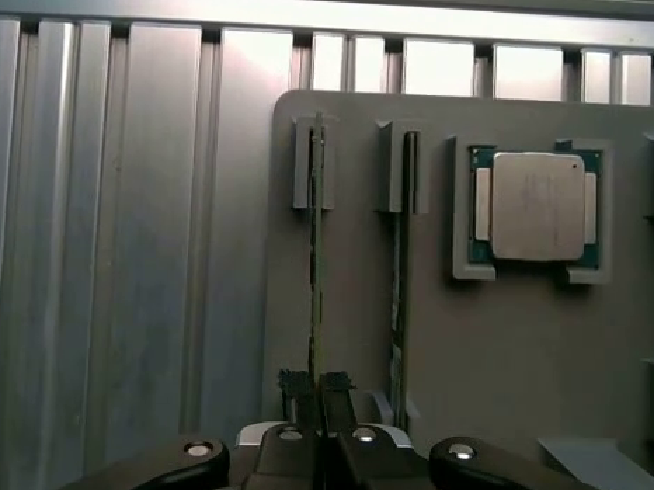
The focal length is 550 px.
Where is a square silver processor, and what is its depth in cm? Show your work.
Location: (538, 223)
Edge pixels: (538, 153), (538, 261)
Span in the image = 261 - 153 = 108 px
Real span ≈ 4.3 cm
Distance = focal length * real span / span in the image = 550 * 4.3 / 108 = 21.9 cm
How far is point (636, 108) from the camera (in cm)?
23.8
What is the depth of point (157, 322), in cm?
23.4
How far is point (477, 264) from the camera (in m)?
0.221
